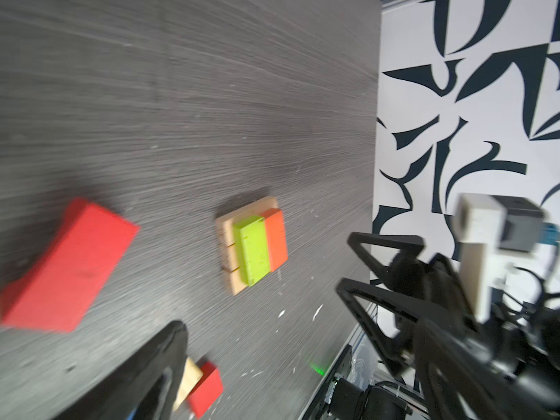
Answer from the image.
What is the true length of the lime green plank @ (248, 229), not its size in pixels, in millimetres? around 63 millimetres
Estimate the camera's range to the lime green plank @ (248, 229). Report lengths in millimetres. It's 221 millimetres away.
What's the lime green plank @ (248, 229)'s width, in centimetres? The lime green plank @ (248, 229): about 3.3 centimetres.
